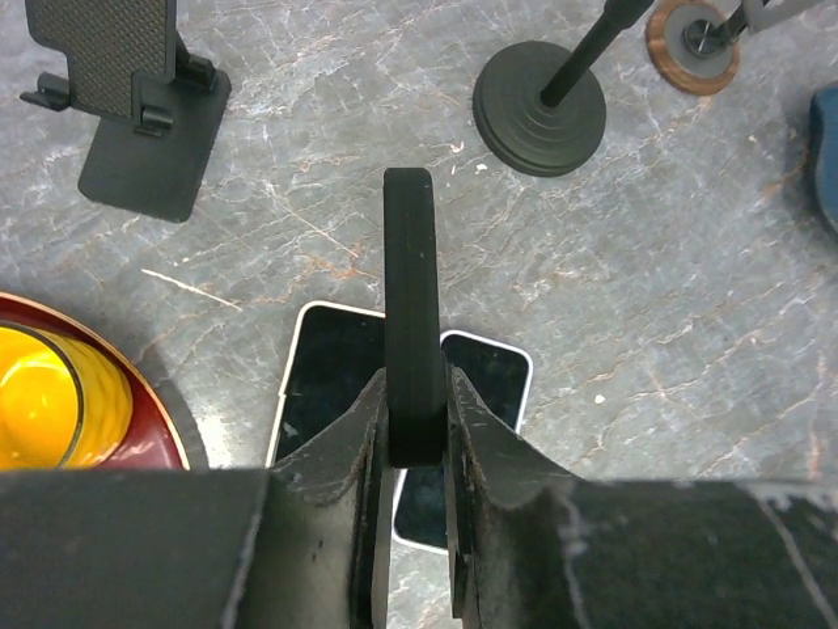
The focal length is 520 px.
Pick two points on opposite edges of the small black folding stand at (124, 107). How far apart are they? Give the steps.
True size: about 12.0 cm
Endpoints: (30, 102), (223, 113)
Size in the image = sqrt((223 - 30)^2 + (113 - 102)^2) = 193 px
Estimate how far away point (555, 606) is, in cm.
3.2
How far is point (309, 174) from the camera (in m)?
0.37
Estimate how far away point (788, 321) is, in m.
0.45
